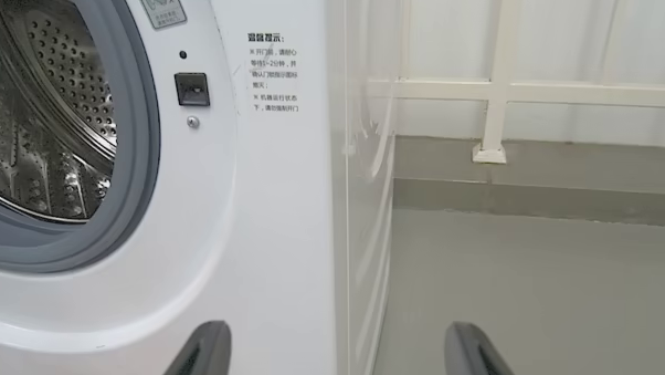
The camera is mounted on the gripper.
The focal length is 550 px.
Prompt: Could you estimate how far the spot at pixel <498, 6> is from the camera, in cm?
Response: 126.8 cm.

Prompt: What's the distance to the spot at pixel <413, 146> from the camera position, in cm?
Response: 145.2 cm.

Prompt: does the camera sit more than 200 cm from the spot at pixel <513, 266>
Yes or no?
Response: No.

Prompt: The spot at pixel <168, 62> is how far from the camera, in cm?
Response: 38.6 cm.

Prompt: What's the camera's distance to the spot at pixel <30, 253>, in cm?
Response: 48.6 cm.

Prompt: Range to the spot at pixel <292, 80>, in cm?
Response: 35.5 cm.

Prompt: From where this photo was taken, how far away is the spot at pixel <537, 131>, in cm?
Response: 143.3 cm.

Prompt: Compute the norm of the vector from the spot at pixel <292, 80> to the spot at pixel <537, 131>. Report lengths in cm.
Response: 120.9 cm.

